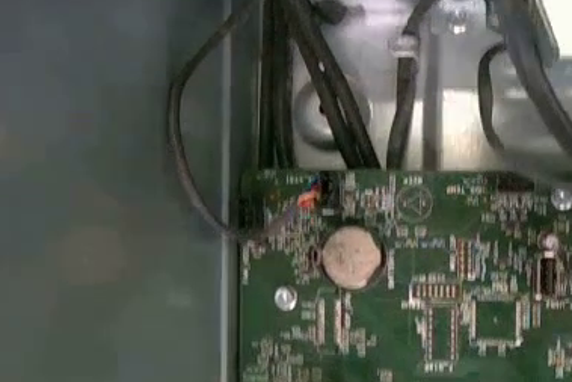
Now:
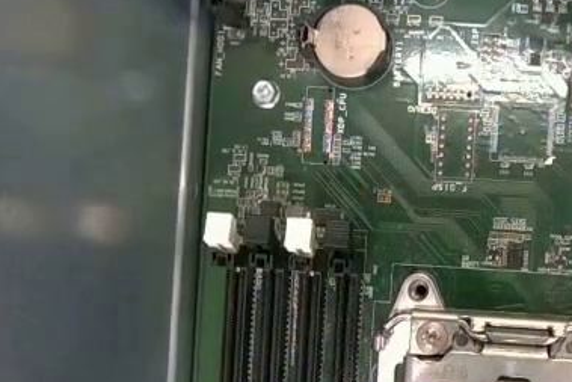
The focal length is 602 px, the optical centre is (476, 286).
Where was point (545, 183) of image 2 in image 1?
[516, 361]
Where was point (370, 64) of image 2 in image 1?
[369, 276]
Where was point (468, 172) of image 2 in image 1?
[453, 355]
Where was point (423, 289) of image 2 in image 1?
out of view
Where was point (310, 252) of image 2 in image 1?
out of view
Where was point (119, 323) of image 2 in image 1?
out of view
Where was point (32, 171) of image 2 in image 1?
out of view
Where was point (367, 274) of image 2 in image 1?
out of view
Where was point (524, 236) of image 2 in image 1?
out of view
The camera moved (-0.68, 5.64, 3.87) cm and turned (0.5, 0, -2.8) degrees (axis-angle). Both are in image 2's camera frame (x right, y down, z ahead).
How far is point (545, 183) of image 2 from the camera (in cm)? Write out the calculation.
In image 1: (516, 361)
Lens distortion: small
Without the rotation = (516, 361) rotated by (-0.5, 0, 2.8) degrees = (512, 368)
Disparity in y = 368 - 183 = 185 px
Pixels from centre = 368 - 286 = 82 px
Depth = (focal length * move down - pixels from centre * move ahead) / disparity = (602 * 5.64 - 82 * 3.87) / 185 = (3395.28 - 317.34) / 185 = 3077.94 / 185 = 16.6 cm
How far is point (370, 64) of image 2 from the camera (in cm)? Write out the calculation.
In image 1: (369, 276)
Lens distortion: small
Without the rotation = (369, 276) rotated by (-0.5, 0, 2.8) degrees = (370, 276)
Disparity in y = 276 - 64 = 212 px
Pixels from centre = 276 - 286 = -10 px
Depth = (focal length * move down - pixels from centre * move ahead) / disparity = (602 * 5.64 - (-10) * 3.87) / 212 = (3395.28 - (-38.7)) / 212 = 3433.98 / 212 = 16.2 cm
